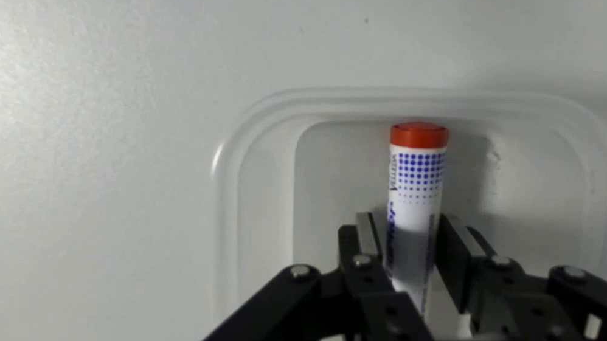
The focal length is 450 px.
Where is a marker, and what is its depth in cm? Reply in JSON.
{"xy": [418, 137], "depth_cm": 14.9}
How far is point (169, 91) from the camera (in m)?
0.18
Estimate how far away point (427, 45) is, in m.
0.17
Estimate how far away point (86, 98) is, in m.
0.18
